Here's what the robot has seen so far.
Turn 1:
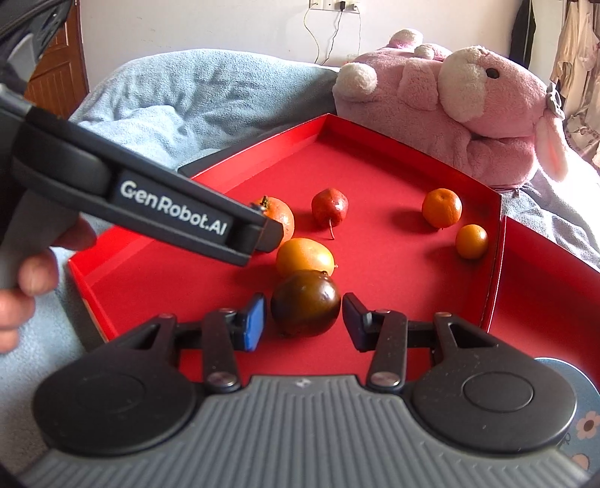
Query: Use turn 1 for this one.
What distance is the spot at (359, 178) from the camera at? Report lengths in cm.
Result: 29.2 cm
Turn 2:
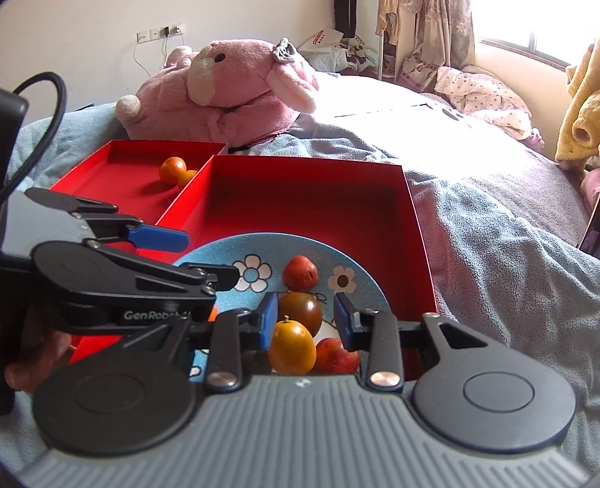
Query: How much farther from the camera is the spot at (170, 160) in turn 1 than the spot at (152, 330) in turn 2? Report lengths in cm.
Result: 28.5 cm
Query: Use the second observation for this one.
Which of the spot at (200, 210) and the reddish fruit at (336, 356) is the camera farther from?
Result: the spot at (200, 210)
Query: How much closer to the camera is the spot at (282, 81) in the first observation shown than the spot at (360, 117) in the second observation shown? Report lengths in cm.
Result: 31.2 cm
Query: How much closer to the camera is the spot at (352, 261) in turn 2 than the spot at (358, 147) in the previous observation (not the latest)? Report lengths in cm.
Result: 9.8 cm
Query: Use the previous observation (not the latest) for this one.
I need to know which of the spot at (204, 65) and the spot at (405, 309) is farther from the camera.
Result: the spot at (204, 65)
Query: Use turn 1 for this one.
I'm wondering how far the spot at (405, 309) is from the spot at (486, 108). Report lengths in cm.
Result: 29.0 cm
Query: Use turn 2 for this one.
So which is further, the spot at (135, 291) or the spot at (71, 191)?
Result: the spot at (71, 191)
